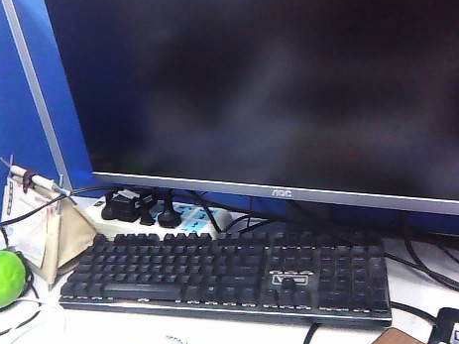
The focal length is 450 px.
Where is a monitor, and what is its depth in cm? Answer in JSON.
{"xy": [298, 69], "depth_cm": 46.6}
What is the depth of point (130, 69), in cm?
57.3
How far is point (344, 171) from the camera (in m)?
0.499
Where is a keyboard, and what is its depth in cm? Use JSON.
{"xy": [305, 278], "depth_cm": 55.7}
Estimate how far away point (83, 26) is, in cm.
57.6
